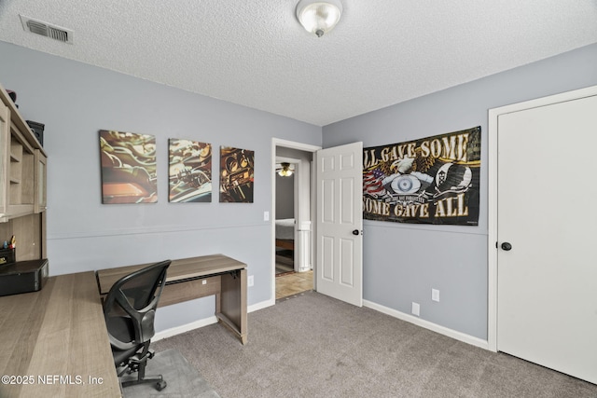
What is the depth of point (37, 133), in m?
1.869
